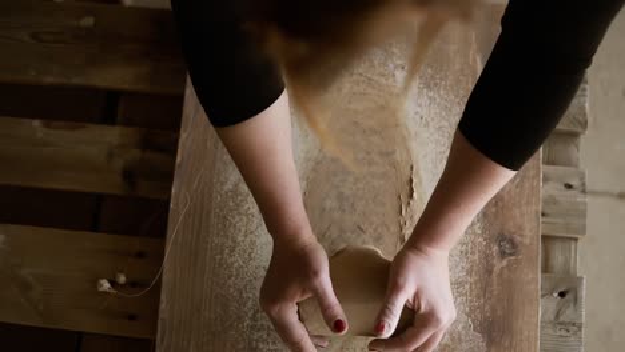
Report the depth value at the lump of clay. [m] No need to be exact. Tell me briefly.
Estimated at 1.2 metres.
